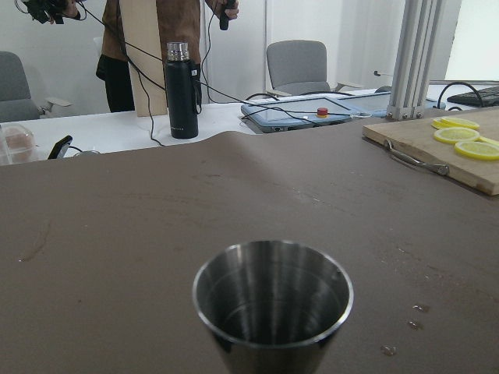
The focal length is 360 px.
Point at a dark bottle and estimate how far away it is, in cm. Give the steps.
Location: (179, 68)
Endpoints: (179, 42), (182, 138)
Size in pixels = sqrt((182 - 179)^2 + (138 - 42)^2) = 96 px
Real size: about 22.5 cm
Depth = focal length * real size / size in pixels = 360 * 22.5 / 96 = 84.4 cm
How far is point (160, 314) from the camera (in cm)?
25.2
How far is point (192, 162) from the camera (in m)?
0.501
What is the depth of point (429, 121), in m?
0.620
